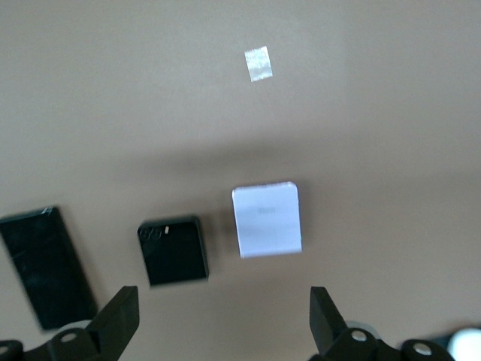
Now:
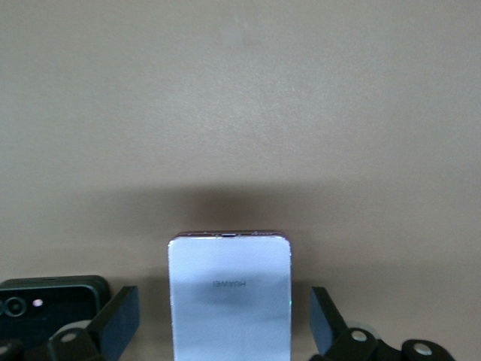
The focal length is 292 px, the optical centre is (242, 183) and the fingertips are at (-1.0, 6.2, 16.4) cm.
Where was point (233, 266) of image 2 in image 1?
[267, 201]
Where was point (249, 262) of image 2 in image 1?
[275, 198]
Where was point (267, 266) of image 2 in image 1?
[285, 199]
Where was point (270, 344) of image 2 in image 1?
[290, 240]
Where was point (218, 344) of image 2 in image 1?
[262, 243]
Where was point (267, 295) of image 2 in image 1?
[286, 214]
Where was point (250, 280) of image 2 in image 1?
[277, 207]
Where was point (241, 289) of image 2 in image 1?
[273, 212]
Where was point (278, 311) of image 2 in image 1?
[293, 223]
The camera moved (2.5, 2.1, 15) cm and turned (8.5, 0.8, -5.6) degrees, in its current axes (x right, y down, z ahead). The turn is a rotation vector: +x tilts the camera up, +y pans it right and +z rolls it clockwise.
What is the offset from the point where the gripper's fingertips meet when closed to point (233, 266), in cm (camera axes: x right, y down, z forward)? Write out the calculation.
In image 1: (267, 201)
Lens distortion: small
Corrected for the turn = (267, 201) rotated by (-8.5, -0.8, 5.6) degrees = (259, 247)
Disparity in x = 259 - 233 = 26 px
Pixels from centre = 259 - 242 = 17 px
Depth = (focal length · move right - pixels from centre · move ahead) / disparity = (292 · 2.5 - 17 · 15) / 26 = (730 - 255) / 26 = 475 / 26 = 18.3 cm
Right of the camera = (x - centre x) · depth / focal length = (233 - 242) · 18.3 / 292 = -0.6 cm
Down from the camera = (y - centre y) · depth / focal length = (266 - 183) · 18.3 / 292 = 5.2 cm
From the fingertips = (right, down, depth) - fingertips = (-0.6, 5.2, 18.3) - (-1.0, 6.2, 16.4) = (0.4, -1.0, 1.9) cm
Between the fingers? no
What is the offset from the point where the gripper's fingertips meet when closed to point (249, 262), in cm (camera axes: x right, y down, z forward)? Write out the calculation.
In image 1: (275, 198)
Lens distortion: small
Corrected for the turn = (275, 198) rotated by (-8.5, -0.8, 5.6) degrees = (268, 245)
Disparity in x = 268 - 249 = 19 px
Pixels from centre = 268 - 242 = 26 px
Depth = (focal length · move right - pixels from centre · move ahead) / disparity = (292 · 2.5 - 26 · 15) / 19 = (730 - 390) / 19 = 340 / 19 = 17.9 cm
Right of the camera = (x - centre x) · depth / focal length = (249 - 242) · 17.9 / 292 = 0.4 cm
Down from the camera = (y - centre y) · depth / focal length = (262 - 183) · 17.9 / 292 = 4.8 cm
From the fingertips = (right, down, depth) - fingertips = (0.4, 4.8, 17.9) - (-1.0, 6.2, 16.4) = (1.4, -1.4, 1.5) cm
Between the fingers? no
